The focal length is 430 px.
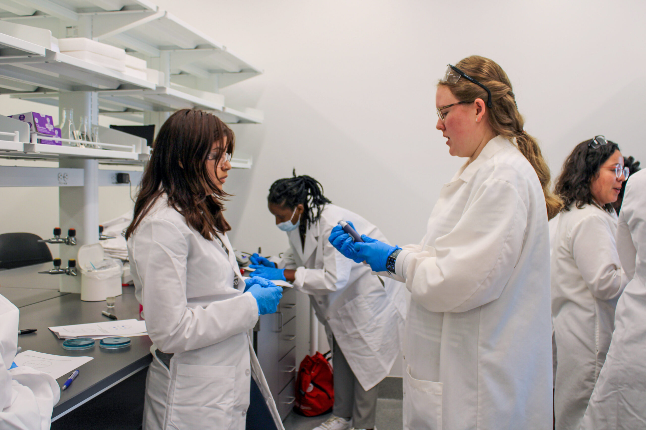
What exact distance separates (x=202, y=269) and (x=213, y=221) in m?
0.16

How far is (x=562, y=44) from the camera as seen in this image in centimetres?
258

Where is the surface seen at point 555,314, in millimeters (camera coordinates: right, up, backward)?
(1007, -433, -1854)

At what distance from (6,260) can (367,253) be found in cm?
225

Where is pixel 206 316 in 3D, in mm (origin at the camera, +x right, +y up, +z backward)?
(-306, -267, -1121)

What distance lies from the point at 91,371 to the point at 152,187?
51 centimetres

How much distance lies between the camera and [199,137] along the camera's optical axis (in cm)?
118

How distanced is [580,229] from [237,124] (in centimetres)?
220

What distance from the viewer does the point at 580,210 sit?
1.76 metres

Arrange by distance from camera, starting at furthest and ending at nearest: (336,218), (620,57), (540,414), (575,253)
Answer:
(620,57) → (336,218) → (575,253) → (540,414)

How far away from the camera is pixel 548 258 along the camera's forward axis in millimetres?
1078

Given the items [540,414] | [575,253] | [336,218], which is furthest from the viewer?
[336,218]

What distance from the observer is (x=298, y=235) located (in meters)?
2.25

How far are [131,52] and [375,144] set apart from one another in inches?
61.4

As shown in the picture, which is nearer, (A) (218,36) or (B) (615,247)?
(B) (615,247)

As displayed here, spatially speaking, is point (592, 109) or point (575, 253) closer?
point (575, 253)

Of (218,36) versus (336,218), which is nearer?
(336,218)

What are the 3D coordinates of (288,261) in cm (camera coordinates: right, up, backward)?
(-20, -27, -248)

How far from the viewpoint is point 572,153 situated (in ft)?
6.42

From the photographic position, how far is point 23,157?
5.60 ft

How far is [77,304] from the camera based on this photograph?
5.97 ft

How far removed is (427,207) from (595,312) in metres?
1.21

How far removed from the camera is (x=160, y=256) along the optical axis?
105 centimetres
